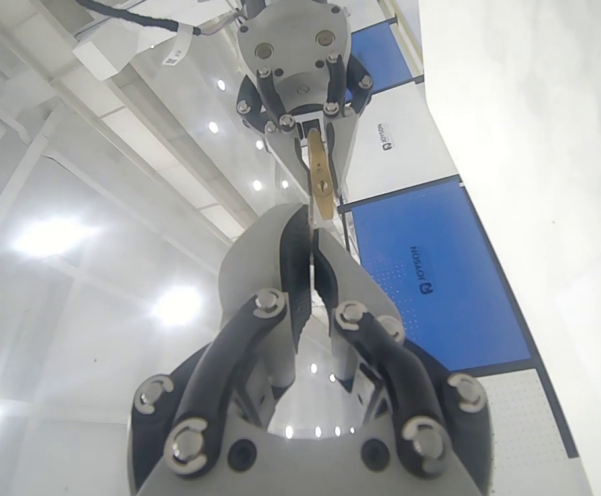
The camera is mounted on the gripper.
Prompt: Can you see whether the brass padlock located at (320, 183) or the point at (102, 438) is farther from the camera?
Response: The point at (102, 438).

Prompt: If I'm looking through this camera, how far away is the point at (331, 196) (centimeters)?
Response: 18.4 centimeters.

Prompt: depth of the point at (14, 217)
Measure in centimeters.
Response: 371.6 centimeters.

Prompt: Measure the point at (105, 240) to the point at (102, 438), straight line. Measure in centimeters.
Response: 248.3 centimeters.

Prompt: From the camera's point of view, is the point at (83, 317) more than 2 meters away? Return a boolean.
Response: True

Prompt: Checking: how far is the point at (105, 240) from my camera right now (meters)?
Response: 4.382 meters.

